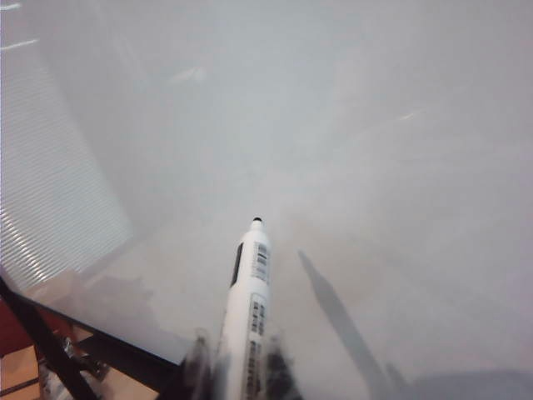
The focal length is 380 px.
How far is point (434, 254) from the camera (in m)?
0.18
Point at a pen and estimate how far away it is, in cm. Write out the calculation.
Pixel: (249, 308)
Edges: (226, 307), (266, 311)
Size in the image = sqrt((266 - 226)^2 + (311 - 307)^2) = 40 px
Real size ≈ 1.3 cm
Distance = focal length * real size / size in the image = 380 * 1.3 / 40 = 12.3 cm
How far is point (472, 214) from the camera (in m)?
0.16
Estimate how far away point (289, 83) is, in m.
0.18
